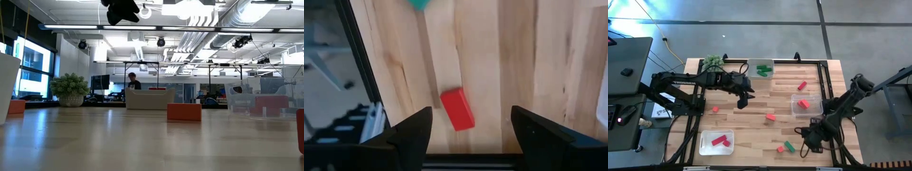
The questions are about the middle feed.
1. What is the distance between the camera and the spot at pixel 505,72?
The depth is 20.3 cm.
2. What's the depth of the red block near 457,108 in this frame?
Its depth is about 21.4 cm.
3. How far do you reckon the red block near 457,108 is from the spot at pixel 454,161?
It comes to 10.6 cm.
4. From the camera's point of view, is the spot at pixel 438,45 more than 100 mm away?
yes
